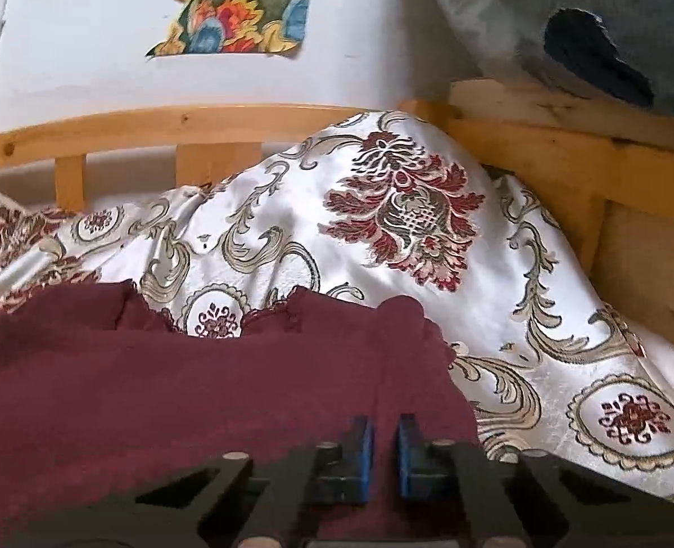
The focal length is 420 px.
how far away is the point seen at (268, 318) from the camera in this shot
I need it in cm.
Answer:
About 27.9 centimetres.
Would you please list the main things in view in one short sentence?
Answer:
In view are a maroon garment, a shiny white patterned fabric, a wooden frame, a colourful floral piece on a pale wall, a grey item with a dark patch, and the gripper's dark jaws.
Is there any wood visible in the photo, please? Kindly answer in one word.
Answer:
Yes
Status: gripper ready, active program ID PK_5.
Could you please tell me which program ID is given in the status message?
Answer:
The active program ID is PK_5.
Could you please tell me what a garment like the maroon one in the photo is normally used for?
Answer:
It is normally worn on the body as clothing.
